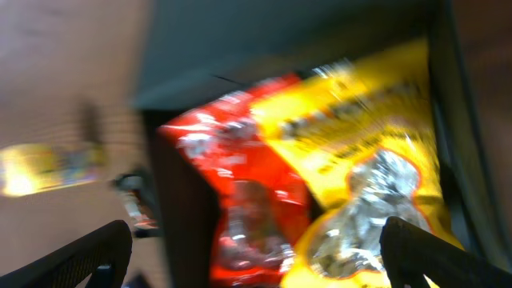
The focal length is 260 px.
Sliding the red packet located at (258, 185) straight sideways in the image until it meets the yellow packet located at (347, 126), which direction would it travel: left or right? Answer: right
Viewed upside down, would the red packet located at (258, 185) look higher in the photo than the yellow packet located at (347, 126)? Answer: yes
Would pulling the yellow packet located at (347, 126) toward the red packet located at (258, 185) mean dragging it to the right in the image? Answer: no
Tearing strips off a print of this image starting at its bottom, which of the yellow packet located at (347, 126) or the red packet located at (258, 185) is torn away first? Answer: the red packet
